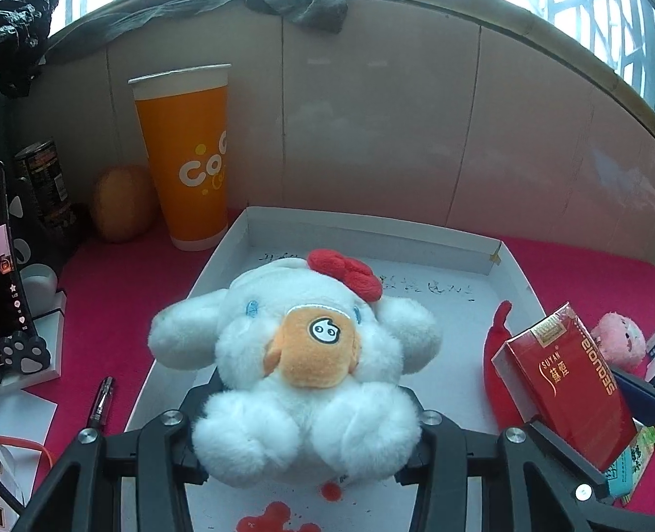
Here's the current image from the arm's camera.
- Which lies at the greater depth: point [375, 241] or point [527, 284]?
- Point [375, 241].
- What depth does the camera see point [163, 177] at?
- 21.2 centimeters.
- Quick one: depth of point [335, 84]?
- 25.0 centimeters.
- does point [318, 405] sit further than 17 centimeters away from the lens
- No.
- I'm trying to figure out if point [311, 438] or point [366, 496] is closer to the camera. Which?
- Point [311, 438].
- Could you tell me how far apart point [527, 284] and point [335, 84] really are?
- 24.8 centimeters.
- Estimate how far point [318, 405] lies from point [375, 241] in the physical scene.
- 21.2 centimeters.
